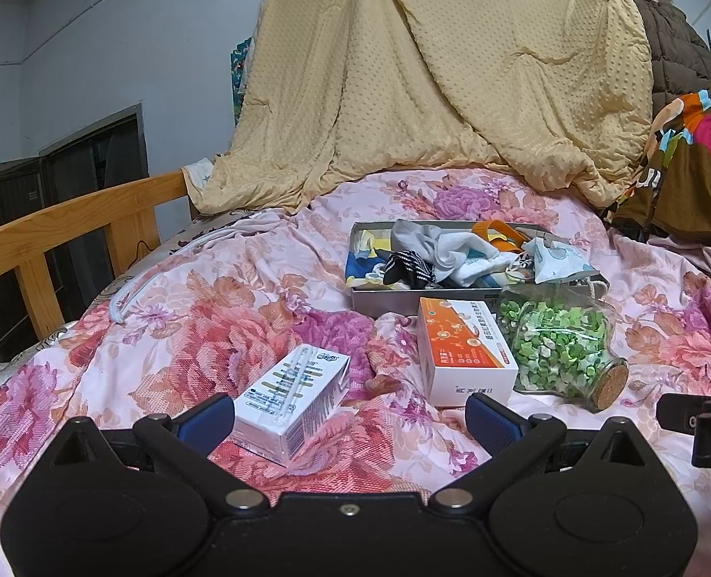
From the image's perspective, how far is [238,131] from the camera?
3.394 feet

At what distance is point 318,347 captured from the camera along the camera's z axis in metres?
0.373

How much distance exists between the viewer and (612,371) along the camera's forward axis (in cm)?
25.7

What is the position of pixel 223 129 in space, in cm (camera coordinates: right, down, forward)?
(-52.1, -64.2, 126.2)

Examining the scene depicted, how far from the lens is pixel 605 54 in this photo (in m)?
0.571

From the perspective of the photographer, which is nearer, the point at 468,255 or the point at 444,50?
the point at 468,255

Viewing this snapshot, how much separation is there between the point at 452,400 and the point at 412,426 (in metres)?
0.060

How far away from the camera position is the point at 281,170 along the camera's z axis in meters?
0.857

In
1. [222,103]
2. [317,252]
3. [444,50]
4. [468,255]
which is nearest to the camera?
[468,255]

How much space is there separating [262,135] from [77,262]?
1.495 meters

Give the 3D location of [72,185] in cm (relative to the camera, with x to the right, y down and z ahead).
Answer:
(-165.3, -64.3, 155.5)

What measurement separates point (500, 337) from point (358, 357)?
146mm

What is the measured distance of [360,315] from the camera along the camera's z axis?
42.1 cm

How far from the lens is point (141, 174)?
1.400 metres

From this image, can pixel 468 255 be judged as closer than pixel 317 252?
Yes

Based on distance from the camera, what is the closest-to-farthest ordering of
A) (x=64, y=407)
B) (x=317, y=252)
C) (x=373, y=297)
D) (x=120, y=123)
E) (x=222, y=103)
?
(x=64, y=407) → (x=373, y=297) → (x=317, y=252) → (x=222, y=103) → (x=120, y=123)

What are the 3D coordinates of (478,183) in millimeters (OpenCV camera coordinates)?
(265, -229, 721)

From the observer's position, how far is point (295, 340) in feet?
1.196

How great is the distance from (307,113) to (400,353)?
0.851 metres

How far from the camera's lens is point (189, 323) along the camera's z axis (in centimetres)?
28.9

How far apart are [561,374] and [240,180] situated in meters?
0.755

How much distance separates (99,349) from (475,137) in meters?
0.823

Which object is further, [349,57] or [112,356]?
[349,57]
